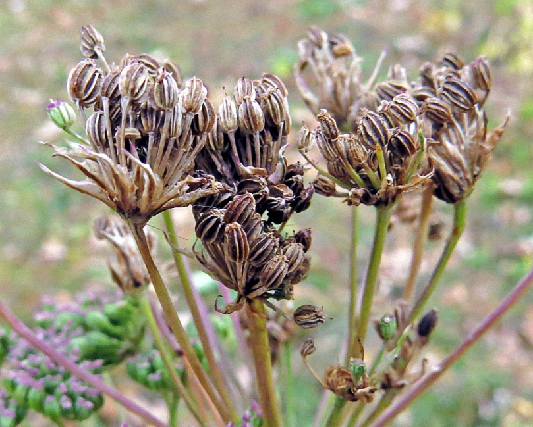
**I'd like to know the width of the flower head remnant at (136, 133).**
0.7in

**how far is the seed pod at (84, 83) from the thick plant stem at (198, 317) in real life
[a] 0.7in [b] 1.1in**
[b]

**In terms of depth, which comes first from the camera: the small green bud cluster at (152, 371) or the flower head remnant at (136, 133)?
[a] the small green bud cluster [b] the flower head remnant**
[b]

